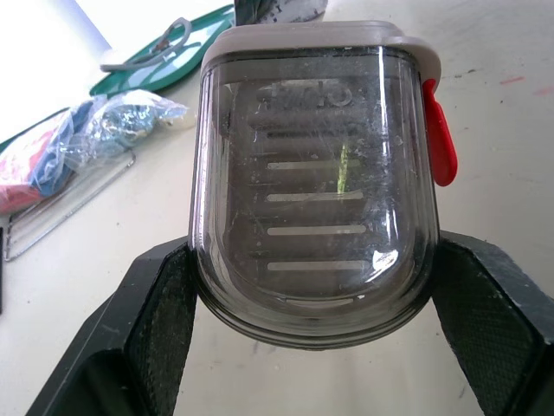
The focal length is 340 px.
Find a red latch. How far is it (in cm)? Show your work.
Position in the image: (439, 129)
Opposite edges: (433, 79), (447, 185)
Apparent size = √((447 - 433)² + (185 - 79)²) = 107 px
Real size ≈ 3.3 cm
Distance = focal length × real size / apparent size = 340 × 3.3 / 107 = 10.5 cm
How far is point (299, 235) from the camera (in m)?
0.09
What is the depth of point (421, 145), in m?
0.09
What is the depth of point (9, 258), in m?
0.33
